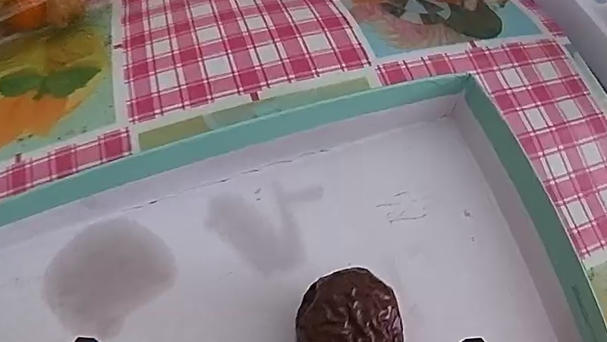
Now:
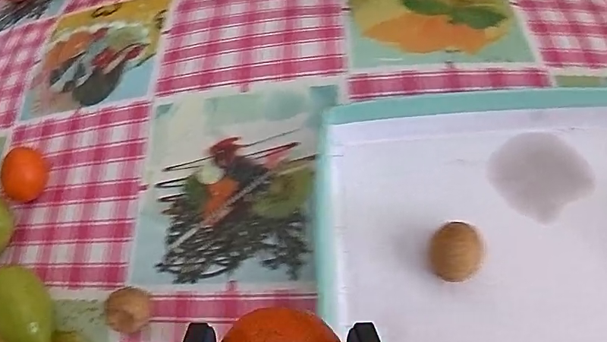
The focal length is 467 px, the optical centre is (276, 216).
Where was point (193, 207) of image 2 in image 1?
out of view
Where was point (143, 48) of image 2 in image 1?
out of view
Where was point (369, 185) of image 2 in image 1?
out of view
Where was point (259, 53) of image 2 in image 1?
out of view
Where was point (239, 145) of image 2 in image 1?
out of view
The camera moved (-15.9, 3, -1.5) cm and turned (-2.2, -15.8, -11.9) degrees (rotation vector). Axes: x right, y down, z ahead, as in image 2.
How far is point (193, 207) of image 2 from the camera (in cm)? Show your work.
In image 1: out of view, so can't triangulate
Depth ≈ 25.0 cm
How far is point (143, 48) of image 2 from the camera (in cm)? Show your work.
In image 1: out of view, so can't triangulate
Depth ≈ 30.7 cm
